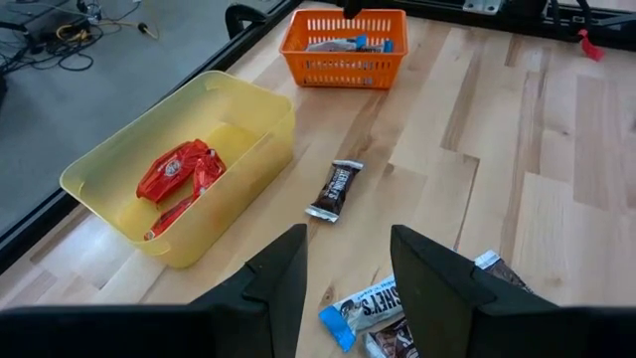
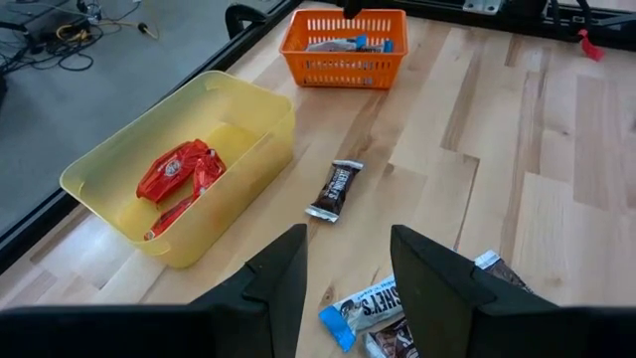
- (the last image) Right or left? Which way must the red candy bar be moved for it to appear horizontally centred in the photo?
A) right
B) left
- A
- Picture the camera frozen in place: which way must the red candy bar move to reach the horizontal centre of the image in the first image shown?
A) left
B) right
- B
